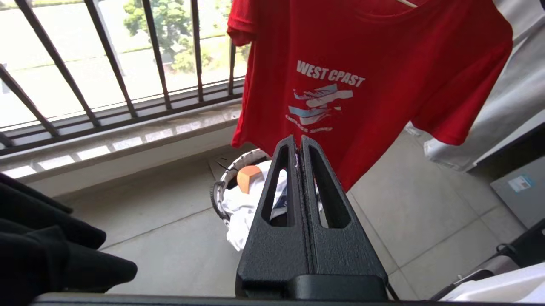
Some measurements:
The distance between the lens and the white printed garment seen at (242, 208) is 3.0 ft.
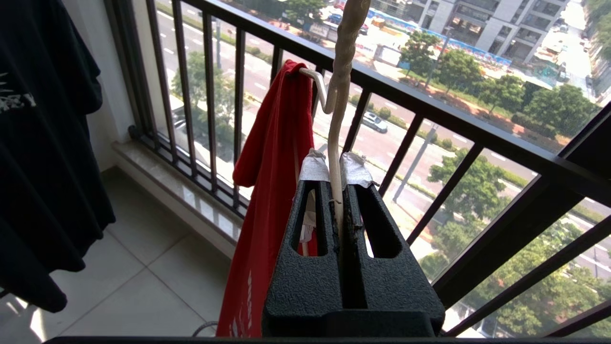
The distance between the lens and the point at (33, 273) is 2.1 ft.
